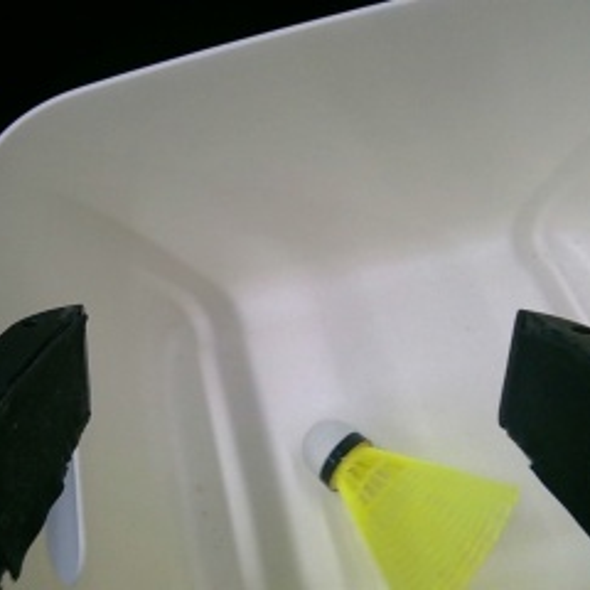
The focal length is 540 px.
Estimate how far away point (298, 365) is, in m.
0.27
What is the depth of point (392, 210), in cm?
25.4
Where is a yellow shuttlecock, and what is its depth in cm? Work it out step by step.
Pixel: (428, 510)
Opposite edges: (376, 561), (415, 457)
Size in pixels = sqrt((415 - 376)^2 + (561 - 457)^2) = 111 px
Real size: about 4.3 cm
Distance = focal length * real size / size in pixels = 540 * 4.3 / 111 = 20.9 cm
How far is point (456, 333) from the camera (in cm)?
26.5
